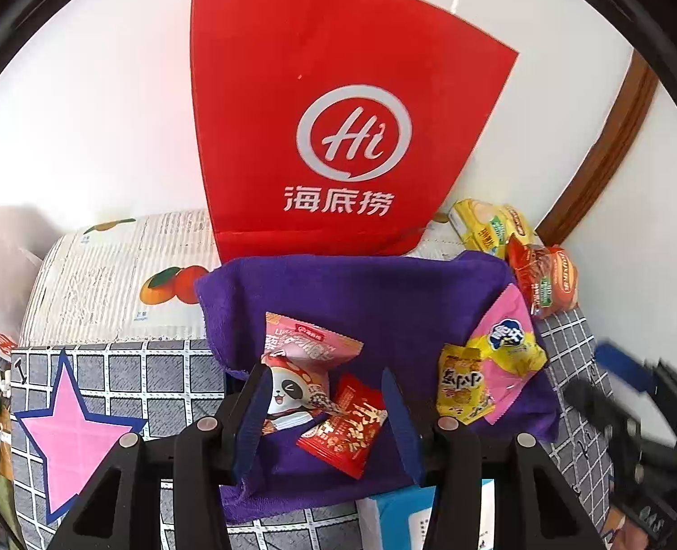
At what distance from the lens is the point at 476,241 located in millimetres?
357

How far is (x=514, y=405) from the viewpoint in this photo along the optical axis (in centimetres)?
23.4

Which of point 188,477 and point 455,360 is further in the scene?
point 455,360

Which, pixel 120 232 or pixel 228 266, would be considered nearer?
pixel 228 266

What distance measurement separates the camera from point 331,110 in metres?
0.16

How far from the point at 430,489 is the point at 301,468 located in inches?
3.93

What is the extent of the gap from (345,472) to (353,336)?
0.12 metres

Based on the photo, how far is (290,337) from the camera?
195 mm

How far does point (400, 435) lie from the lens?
0.08 meters

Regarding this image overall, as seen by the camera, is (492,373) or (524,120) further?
(524,120)

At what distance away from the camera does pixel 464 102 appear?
0.543ft

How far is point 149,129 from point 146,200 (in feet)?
0.34

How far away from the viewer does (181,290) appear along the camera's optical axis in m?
0.25

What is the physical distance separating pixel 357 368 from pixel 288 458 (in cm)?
10.0

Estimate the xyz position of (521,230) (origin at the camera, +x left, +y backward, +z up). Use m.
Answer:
(-0.298, -0.375, 0.079)

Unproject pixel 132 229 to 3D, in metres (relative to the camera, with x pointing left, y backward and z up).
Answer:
(0.264, -0.282, 0.066)

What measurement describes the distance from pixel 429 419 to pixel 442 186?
0.22 meters

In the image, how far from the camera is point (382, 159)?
204 mm

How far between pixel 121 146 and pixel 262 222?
209mm

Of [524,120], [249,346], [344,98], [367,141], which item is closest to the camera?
[344,98]

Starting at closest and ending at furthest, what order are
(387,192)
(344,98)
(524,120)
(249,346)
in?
1. (344,98)
2. (249,346)
3. (387,192)
4. (524,120)

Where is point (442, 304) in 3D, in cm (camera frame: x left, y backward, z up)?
(-11.8, -29.8, -3.2)

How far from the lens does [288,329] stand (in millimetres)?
206
